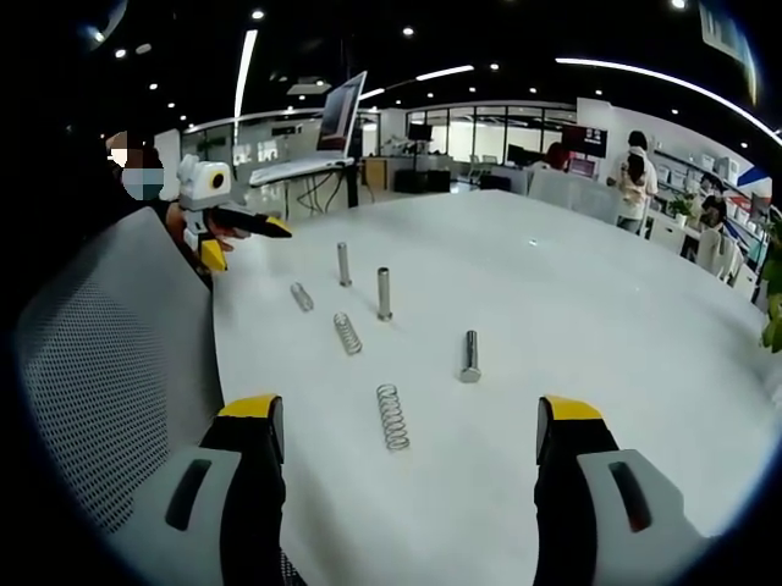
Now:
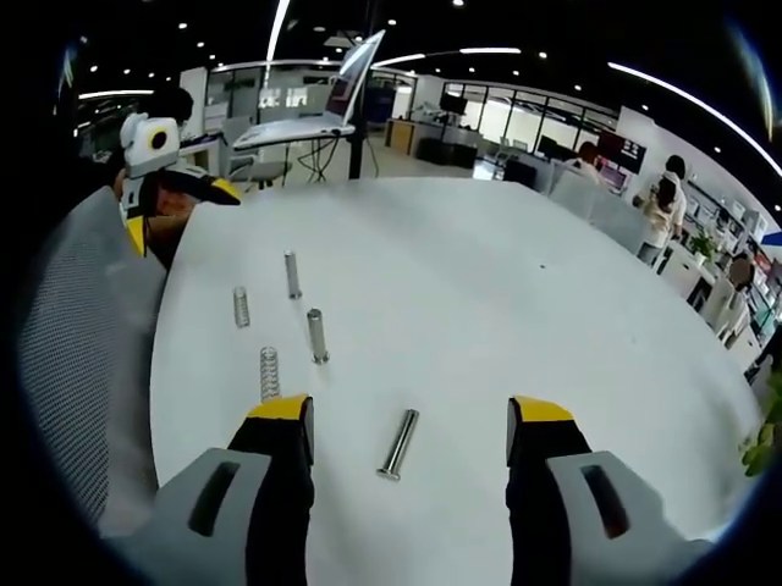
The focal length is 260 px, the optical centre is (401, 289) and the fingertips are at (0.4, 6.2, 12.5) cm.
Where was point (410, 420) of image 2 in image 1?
[472, 337]
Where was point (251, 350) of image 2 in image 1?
[321, 323]
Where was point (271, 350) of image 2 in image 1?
[343, 317]
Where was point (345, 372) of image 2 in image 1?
[409, 324]
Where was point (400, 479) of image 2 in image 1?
[479, 377]
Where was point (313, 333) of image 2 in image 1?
[381, 290]
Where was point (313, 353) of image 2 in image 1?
[378, 314]
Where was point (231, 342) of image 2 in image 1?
[299, 323]
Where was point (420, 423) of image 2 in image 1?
[480, 339]
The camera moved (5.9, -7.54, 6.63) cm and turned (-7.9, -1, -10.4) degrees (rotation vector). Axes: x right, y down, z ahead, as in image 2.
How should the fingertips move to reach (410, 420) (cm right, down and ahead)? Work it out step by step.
Same point in image 1: (472, 337)
Lens distortion: too large to triangulate
Depth by eye: about 18.9 cm
Right of the camera: about 0.7 cm
Down from the camera: about 10.4 cm
Offset = (right, down, depth) - fingertips = (0.7, 10.4, 18.9) - (0.4, 6.2, 12.5) = (0.3, 4.2, 6.4) cm
Between the fingers? no
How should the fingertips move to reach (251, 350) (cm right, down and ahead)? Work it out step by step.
Same point in image 1: (321, 323)
Lens distortion: too large to triangulate
Depth by eye: about 21.4 cm
Right of the camera: about -14.4 cm
Down from the camera: about 5.9 cm
Offset = (right, down, depth) - fingertips = (-14.4, 5.9, 21.4) - (0.4, 6.2, 12.5) = (-14.8, -0.3, 8.9) cm
Between the fingers? no
